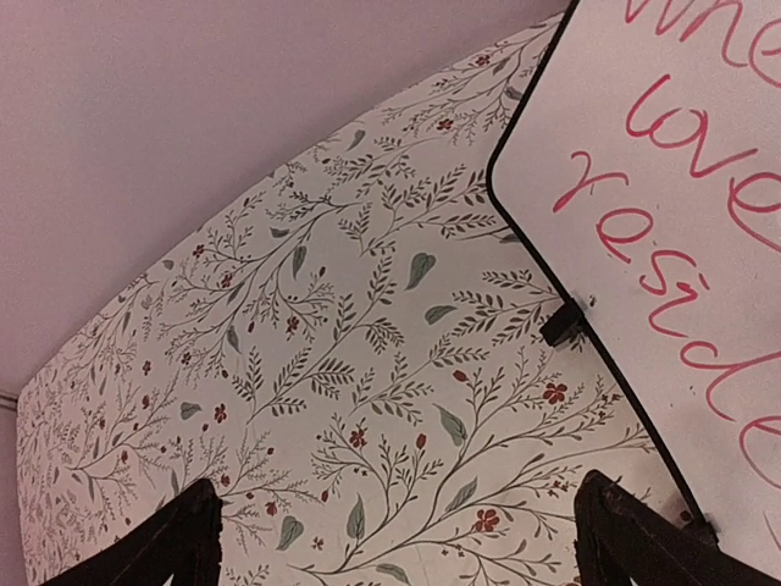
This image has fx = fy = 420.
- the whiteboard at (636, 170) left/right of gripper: right
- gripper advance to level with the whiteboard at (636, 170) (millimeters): 129
